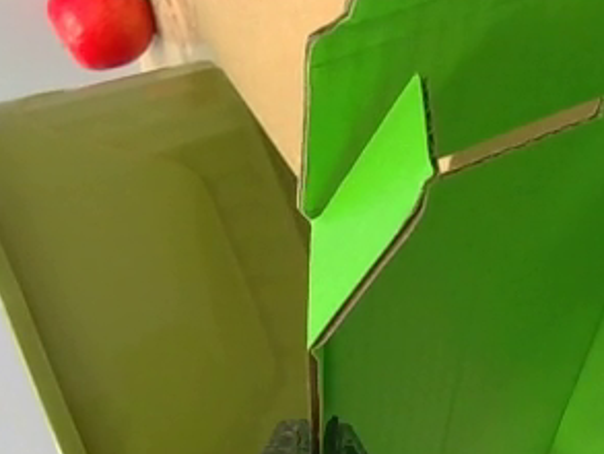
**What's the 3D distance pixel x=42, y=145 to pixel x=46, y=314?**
8cm

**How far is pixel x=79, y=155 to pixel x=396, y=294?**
28cm

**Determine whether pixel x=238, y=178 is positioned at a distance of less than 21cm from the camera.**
no

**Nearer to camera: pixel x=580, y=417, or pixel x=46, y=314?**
pixel x=580, y=417

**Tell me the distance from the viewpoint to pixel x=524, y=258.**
15cm

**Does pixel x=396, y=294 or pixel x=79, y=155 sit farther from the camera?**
pixel x=79, y=155

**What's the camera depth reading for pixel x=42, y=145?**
38cm

